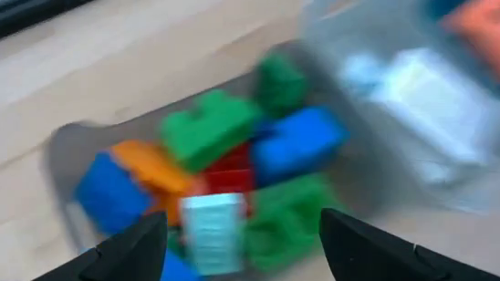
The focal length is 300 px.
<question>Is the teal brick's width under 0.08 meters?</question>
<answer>Yes</answer>
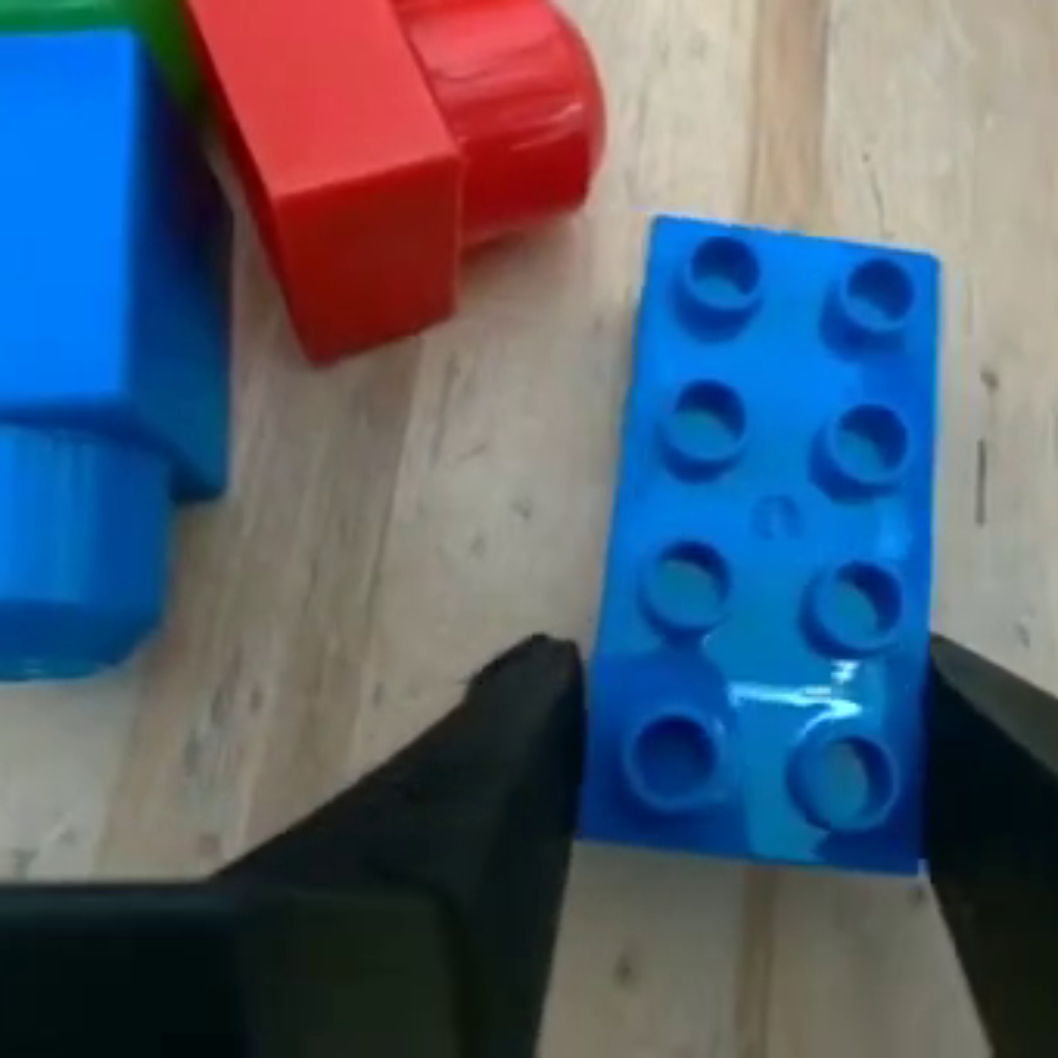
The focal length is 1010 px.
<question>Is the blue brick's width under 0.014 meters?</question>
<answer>No</answer>
